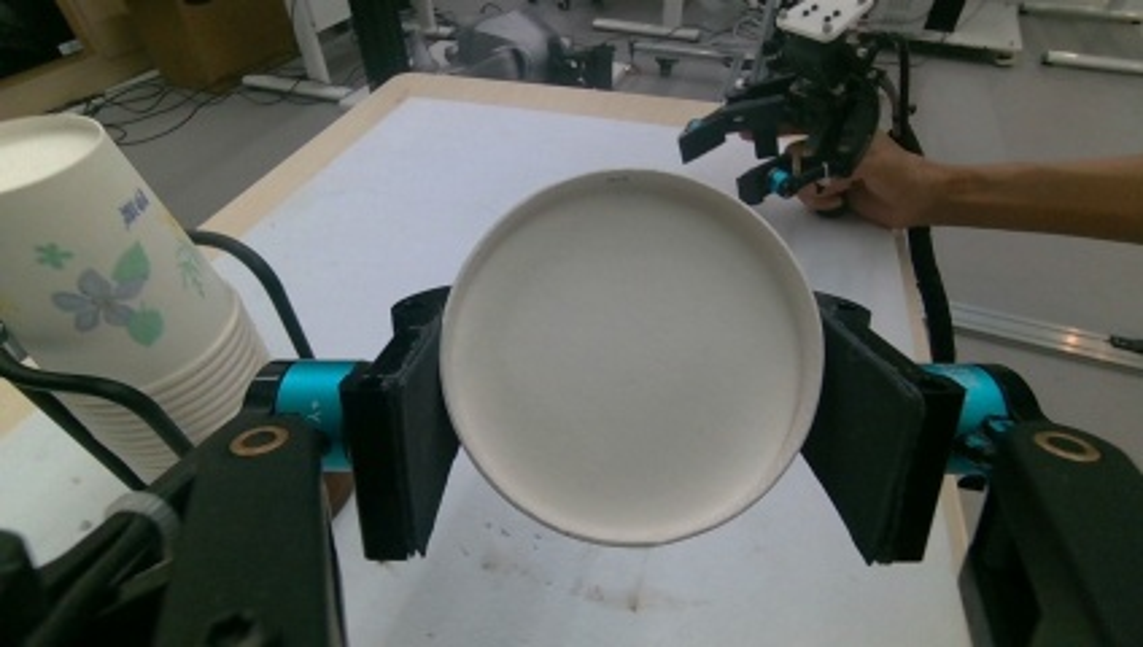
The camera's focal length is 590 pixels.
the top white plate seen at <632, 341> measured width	57 mm
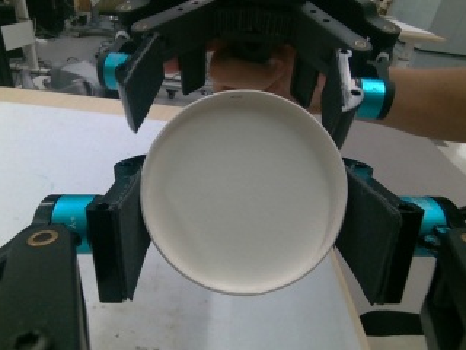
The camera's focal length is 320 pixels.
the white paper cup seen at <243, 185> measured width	55 mm
